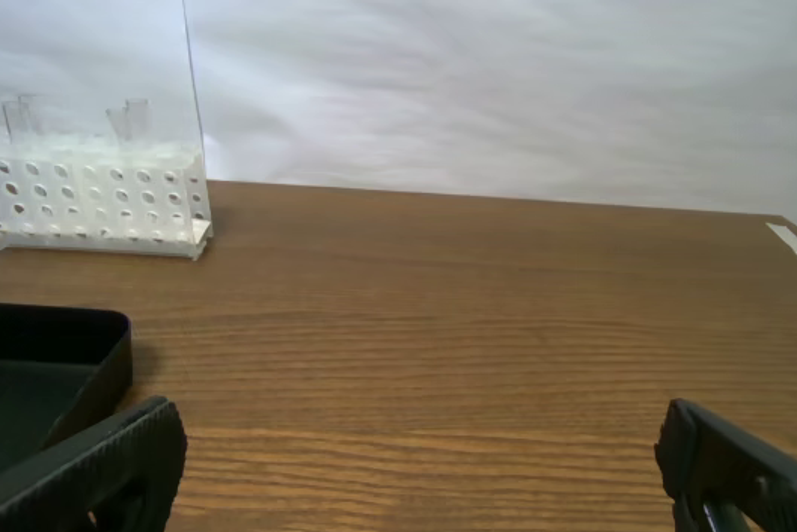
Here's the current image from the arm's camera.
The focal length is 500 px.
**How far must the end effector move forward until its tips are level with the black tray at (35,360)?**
0.191 meters.

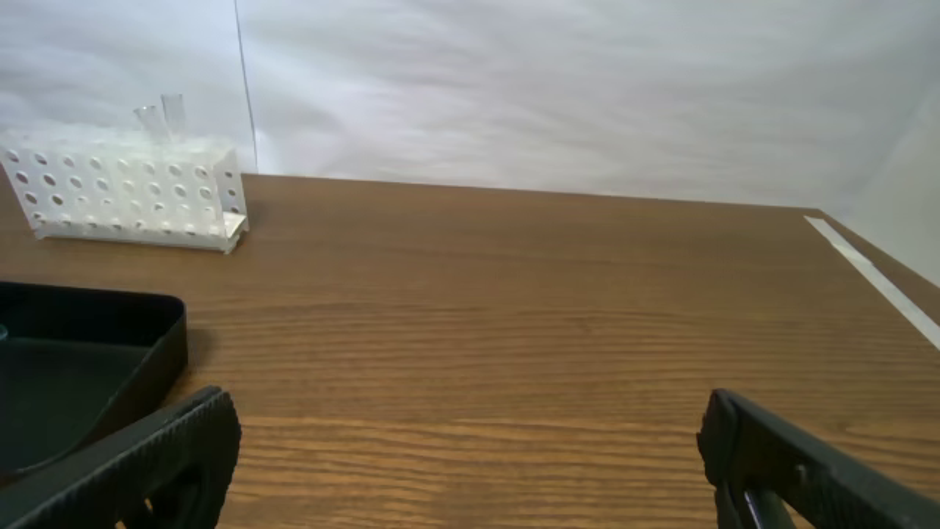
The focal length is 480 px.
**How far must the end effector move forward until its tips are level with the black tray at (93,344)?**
0.193 meters.

